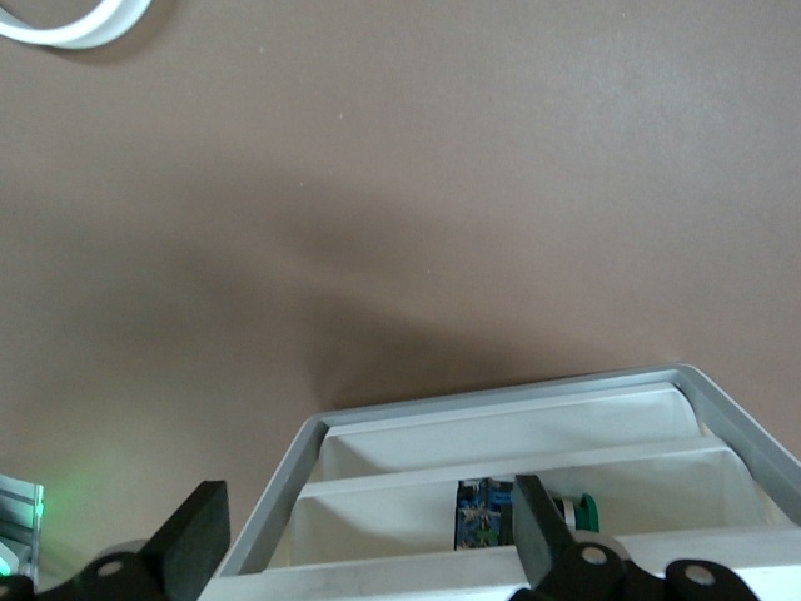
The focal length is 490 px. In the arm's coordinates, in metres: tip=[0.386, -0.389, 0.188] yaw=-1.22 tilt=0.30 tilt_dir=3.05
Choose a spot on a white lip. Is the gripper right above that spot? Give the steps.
White lip: pixel (95, 24)
Going straight down, the gripper lands at: (425, 298)
Offset right in the picture: about -0.197 m
Offset up in the picture: about 0.177 m
Picture right, in the arm's axes = (cos(yaw), sin(yaw)) = (cos(-1.22), sin(-1.22)) = (0.344, -0.939)
Picture up, in the arm's axes = (-sin(yaw), cos(yaw)) = (0.939, 0.344)
Move = offset right * picture right + offset up * picture up = -0.197 * (0.344, -0.939) + 0.177 * (0.939, 0.344) = (0.098, 0.246) m
New position = tip + move = (0.386, -0.389) + (0.098, 0.246) = (0.484, -0.143) m
Distance to move = sqrt(0.098^2 + 0.246^2) = 0.265 m
Lined up (within 0.02 m)? 0.265 >= 0.02, so no
